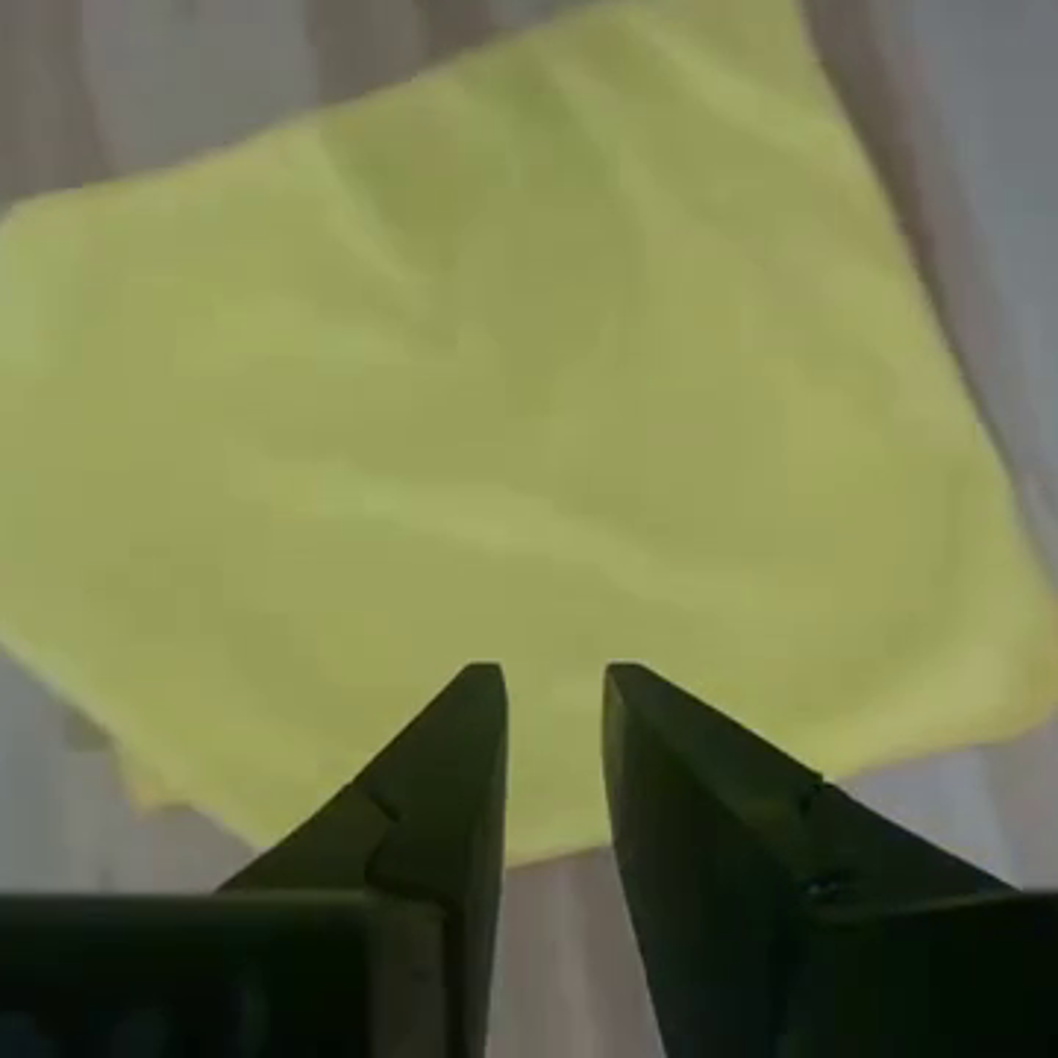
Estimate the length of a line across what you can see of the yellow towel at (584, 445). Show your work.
True span ≈ 35.3 cm
Edges: (3, 646), (931, 326)
Apparent span = √((931 − 3)² + (646 − 326)²) = 982 px
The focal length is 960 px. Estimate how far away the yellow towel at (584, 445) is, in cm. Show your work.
Distance = focal length × true span / apparent span = 960 × 35.3 / 982 = 34.5 cm
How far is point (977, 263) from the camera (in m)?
0.31
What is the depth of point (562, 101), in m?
0.35
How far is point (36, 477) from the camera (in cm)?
37.2
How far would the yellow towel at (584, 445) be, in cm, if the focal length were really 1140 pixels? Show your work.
Distance = focal length × true span / apparent span = 1140 × 35.3 / 982 = 41.0 cm
